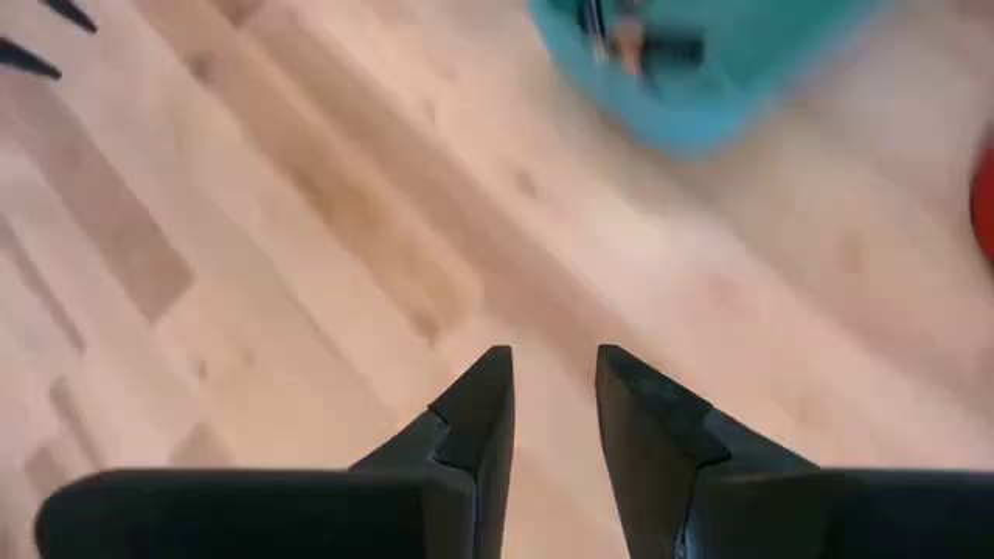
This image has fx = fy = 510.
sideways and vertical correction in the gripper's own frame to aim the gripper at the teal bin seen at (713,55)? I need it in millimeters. Right: 100 mm; up: 76 mm
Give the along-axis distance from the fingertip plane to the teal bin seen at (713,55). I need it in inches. 7.8 in
